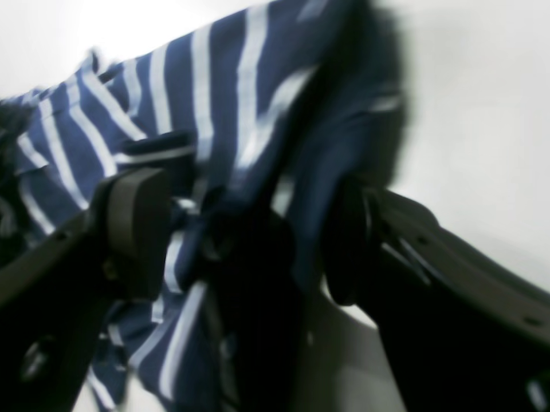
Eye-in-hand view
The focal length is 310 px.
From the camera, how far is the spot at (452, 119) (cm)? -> 9.8
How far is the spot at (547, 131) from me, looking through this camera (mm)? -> 88
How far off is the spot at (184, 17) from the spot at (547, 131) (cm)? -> 15.1
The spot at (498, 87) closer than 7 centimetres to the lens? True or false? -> false
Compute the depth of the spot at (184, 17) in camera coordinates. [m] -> 0.152
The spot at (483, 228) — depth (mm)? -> 94
